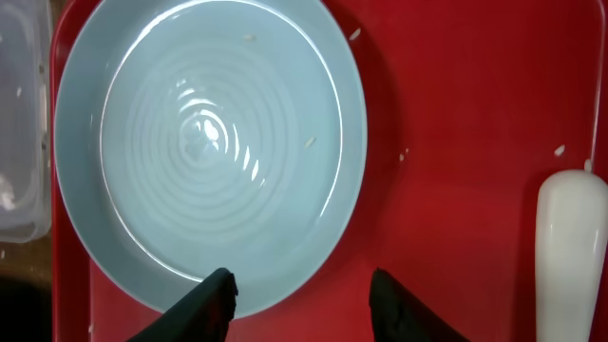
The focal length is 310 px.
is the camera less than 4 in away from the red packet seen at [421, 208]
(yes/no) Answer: No red packet in view, so I can't say.
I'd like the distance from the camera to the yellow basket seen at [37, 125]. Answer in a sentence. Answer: I can't find the yellow basket in this picture.
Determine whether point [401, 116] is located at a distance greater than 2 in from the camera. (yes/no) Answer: yes
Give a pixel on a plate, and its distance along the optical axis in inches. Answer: [204, 142], 6.9 in
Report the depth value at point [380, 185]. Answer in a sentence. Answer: Point [380, 185] appears at a camera distance of 5.8 in.
